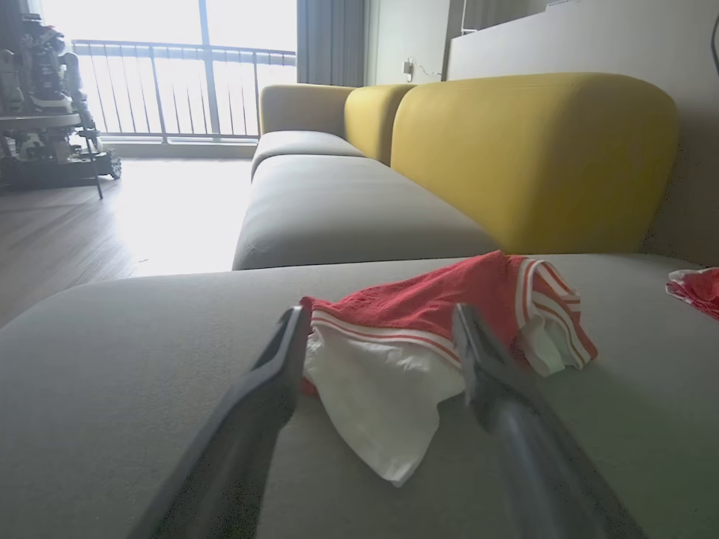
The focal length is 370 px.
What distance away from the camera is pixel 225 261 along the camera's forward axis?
1490mm

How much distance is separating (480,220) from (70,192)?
258.1cm

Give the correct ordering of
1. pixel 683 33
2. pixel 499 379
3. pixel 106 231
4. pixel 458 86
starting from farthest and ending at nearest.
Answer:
pixel 106 231 → pixel 458 86 → pixel 683 33 → pixel 499 379

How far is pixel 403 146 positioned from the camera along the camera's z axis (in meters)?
1.546

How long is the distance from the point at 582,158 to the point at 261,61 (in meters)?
3.681

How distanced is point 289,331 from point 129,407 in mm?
259

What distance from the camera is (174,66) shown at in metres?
3.496

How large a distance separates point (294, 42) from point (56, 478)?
4077 mm

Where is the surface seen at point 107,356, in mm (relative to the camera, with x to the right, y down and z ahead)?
(-229, 80, 336)

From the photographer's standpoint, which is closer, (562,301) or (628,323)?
(562,301)

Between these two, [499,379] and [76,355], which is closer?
[499,379]

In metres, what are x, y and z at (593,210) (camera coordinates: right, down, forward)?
(0.490, -0.124, 0.740)

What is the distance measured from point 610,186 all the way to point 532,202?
0.155 metres

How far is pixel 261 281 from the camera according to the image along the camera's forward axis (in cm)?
47.6

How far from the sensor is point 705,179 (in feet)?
2.243

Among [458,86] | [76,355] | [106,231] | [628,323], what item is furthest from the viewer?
[106,231]

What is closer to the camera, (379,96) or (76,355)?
(76,355)

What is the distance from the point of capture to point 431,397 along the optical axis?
0.872ft

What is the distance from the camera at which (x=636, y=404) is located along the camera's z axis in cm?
28.9

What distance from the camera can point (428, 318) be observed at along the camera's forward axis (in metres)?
0.299

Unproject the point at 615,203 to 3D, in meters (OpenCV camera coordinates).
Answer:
(0.537, -0.139, 0.739)

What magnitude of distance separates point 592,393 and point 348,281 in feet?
0.967

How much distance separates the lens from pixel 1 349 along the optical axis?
1.179ft
